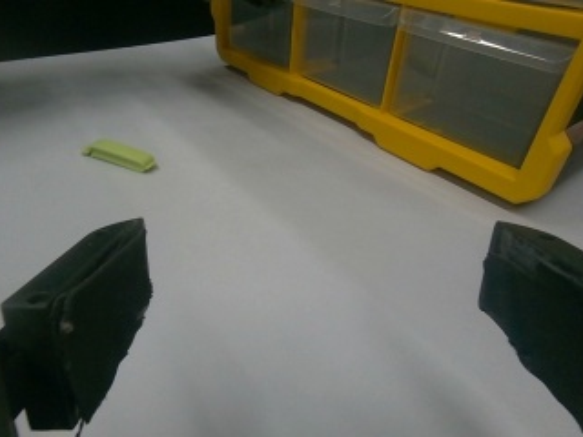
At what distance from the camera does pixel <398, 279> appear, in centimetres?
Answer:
around 21.8 centimetres
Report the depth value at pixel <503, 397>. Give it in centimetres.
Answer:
around 16.7 centimetres
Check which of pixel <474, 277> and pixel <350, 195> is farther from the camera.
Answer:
pixel <350, 195>
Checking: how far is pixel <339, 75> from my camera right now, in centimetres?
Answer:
around 36.1 centimetres
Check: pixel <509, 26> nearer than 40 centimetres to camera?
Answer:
yes
